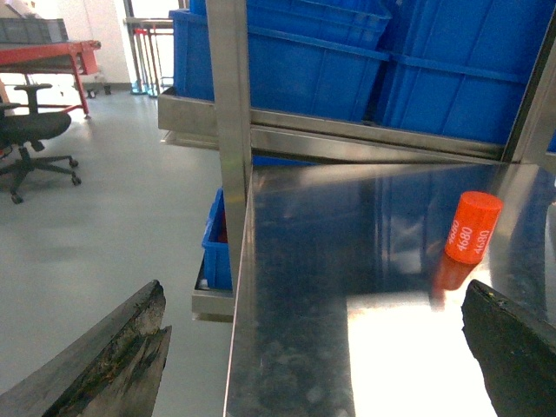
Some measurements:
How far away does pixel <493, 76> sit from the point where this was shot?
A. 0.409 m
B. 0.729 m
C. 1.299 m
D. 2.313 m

B.

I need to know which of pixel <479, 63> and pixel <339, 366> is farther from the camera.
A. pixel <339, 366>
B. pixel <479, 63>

B.

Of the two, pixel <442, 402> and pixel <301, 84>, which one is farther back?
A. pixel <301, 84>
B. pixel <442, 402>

A.

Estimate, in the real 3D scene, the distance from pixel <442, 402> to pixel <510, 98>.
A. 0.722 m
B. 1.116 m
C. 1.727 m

A.

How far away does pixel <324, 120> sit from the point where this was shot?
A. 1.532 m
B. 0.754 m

B.

